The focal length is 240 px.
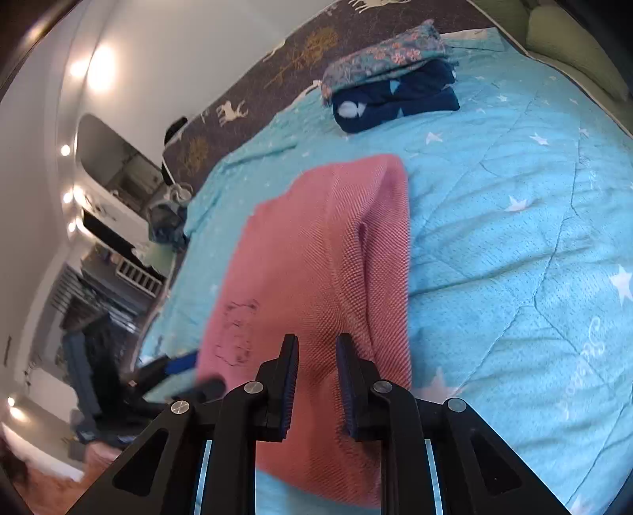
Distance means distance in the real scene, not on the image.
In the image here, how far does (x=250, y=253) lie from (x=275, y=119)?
0.850m

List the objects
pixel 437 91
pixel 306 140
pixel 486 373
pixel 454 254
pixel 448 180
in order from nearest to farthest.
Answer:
pixel 486 373 → pixel 454 254 → pixel 448 180 → pixel 437 91 → pixel 306 140

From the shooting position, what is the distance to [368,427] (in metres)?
0.064

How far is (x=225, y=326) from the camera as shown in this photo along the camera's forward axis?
0.617 feet

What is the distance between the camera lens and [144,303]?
3668 mm

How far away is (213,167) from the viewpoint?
1209 millimetres

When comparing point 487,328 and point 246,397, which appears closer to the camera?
point 246,397

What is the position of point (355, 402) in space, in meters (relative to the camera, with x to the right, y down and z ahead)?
(0.012, 0.042, 0.074)

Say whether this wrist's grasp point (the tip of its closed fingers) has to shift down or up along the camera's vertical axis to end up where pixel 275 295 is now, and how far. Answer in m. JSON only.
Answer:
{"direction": "up", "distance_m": 0.025}

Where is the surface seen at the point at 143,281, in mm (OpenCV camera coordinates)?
(-3167, 52, 3607)

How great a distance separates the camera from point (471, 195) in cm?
15.1

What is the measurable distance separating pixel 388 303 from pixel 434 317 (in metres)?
0.029

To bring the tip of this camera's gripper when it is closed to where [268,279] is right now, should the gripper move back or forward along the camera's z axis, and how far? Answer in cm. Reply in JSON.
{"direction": "forward", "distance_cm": 5.5}

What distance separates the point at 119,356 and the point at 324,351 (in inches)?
211.45

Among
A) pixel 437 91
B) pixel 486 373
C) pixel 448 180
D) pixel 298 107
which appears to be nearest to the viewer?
pixel 486 373

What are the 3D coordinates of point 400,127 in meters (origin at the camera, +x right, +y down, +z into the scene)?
(0.107, -0.198, 0.263)

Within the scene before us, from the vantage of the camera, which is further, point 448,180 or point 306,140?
point 306,140

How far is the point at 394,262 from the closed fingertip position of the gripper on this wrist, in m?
0.062

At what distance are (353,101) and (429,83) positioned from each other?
0.367 feet

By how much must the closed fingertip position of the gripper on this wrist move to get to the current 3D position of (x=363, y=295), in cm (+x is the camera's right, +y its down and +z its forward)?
(2.3, -2.7, 0.0)

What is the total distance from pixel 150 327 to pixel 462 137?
1340 millimetres

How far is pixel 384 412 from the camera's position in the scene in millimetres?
69

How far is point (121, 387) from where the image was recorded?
158 mm

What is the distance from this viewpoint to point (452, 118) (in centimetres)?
22.5

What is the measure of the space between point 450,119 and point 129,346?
5.369m

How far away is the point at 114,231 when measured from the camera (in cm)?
265.9
